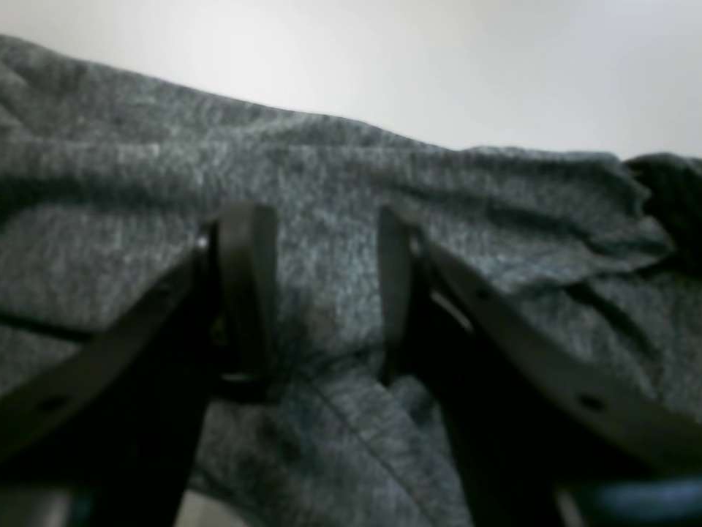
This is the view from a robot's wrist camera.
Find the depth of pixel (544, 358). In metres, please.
0.063 m
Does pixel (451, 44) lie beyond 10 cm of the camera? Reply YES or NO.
YES
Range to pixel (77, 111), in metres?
0.140 m
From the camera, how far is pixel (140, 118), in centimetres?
14.0 cm
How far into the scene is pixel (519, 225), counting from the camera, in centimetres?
14.0 cm
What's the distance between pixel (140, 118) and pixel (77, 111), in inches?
0.9 in
